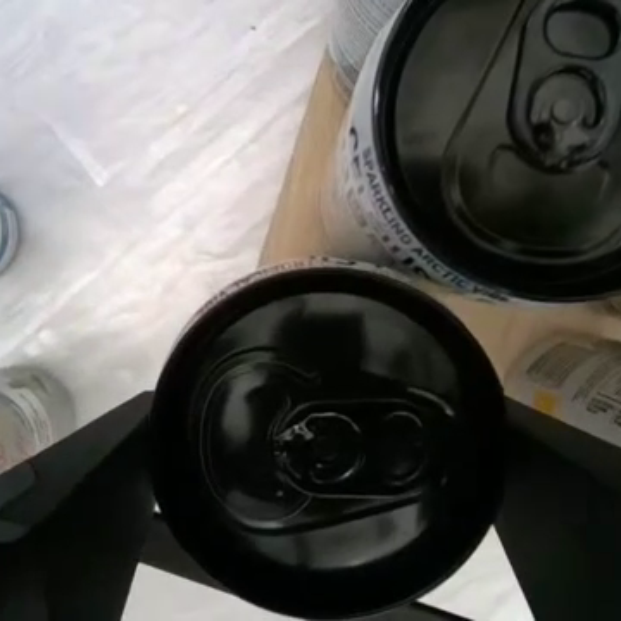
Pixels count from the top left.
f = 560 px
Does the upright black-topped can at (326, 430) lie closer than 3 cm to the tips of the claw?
yes
